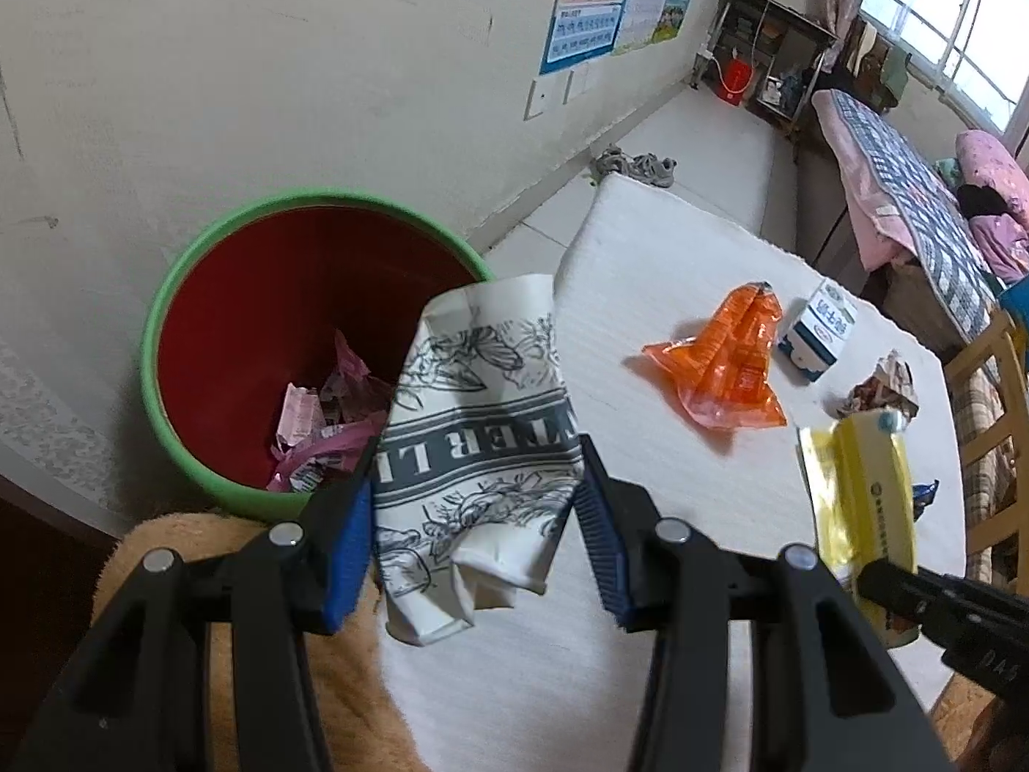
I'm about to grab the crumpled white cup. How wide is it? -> 0.049 m.
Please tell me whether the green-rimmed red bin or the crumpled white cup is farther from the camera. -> The green-rimmed red bin.
